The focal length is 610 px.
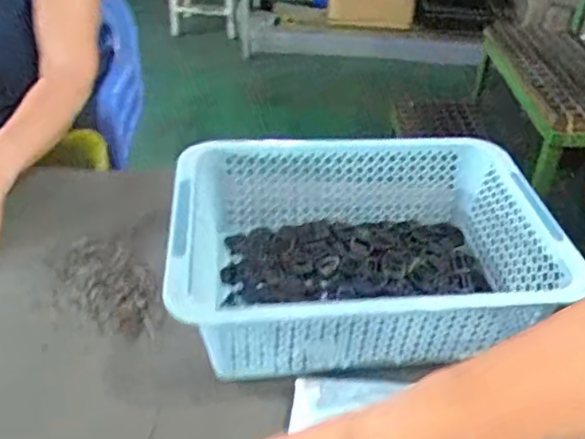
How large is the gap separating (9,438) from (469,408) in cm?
41.3

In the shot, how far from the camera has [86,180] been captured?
0.884 meters

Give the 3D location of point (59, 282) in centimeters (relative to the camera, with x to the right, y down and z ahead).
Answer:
(-26.2, 7.1, 70.2)

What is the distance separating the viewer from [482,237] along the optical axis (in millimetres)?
753

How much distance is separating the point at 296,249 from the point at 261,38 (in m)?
2.195

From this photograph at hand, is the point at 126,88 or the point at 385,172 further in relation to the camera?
the point at 126,88

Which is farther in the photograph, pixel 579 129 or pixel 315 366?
pixel 579 129

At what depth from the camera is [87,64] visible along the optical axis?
96.8 centimetres

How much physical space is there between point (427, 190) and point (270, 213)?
20.7 centimetres

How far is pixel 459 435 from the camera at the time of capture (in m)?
0.320

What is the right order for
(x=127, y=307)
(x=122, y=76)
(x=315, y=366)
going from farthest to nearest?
1. (x=122, y=76)
2. (x=127, y=307)
3. (x=315, y=366)

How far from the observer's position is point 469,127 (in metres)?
2.085

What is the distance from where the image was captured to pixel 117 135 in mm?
1271

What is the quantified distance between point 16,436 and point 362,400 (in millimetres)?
303

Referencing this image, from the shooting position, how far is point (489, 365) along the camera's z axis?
0.332 m

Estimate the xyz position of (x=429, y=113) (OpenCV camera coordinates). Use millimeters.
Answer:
(493, -381, 2166)

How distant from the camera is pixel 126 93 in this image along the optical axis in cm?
122.0

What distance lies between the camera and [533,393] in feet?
1.039

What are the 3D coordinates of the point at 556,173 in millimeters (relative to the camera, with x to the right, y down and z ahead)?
(628, -110, 1410)

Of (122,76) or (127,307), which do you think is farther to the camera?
(122,76)

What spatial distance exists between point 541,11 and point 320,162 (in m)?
2.104

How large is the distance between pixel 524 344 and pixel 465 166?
1.543 feet

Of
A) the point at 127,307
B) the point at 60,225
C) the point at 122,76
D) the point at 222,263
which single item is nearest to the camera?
the point at 127,307
